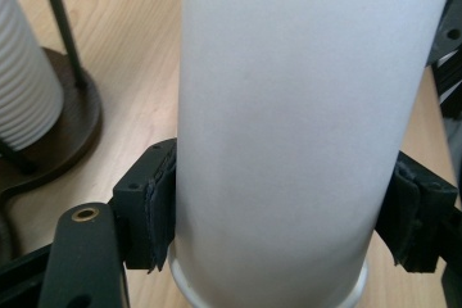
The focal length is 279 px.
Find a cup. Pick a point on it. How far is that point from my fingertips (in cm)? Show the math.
Where the fingertips would meet: pixel (265, 169), depth ≈ 11.2 cm
Cup: pixel (289, 143), depth ≈ 5.5 cm
Ahead = object depth − fingertip depth = 5.5 − 11.2 = -5.7 cm
Right of the fingertips ≈ -0.1 cm
Down from the fingertips ≈ -0.9 cm
Total distance = √(ahead² + right² + down²) = √((-5.7)² + (-0.1)² + (-0.9)²) = 5.8 cm
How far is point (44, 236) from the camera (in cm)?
15.1
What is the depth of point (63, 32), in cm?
14.7
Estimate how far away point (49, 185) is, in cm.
16.3
